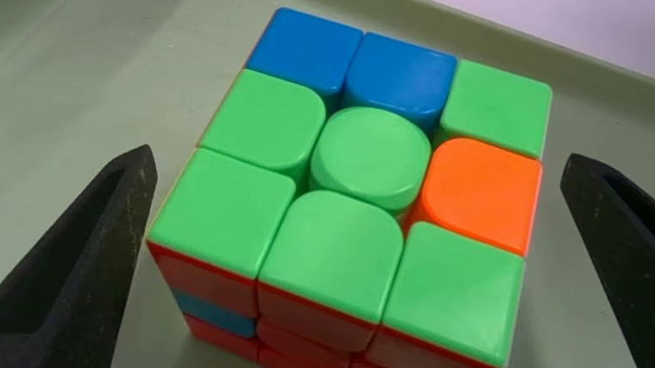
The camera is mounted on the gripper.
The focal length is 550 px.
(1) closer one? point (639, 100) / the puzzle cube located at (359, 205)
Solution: the puzzle cube located at (359, 205)
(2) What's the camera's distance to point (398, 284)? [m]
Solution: 0.080 metres
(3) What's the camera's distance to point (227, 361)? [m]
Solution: 0.127 metres
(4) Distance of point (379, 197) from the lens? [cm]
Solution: 8.7 centimetres
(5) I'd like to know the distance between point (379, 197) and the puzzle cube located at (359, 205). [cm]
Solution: 0.4 centimetres
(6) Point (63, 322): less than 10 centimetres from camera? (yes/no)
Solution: yes
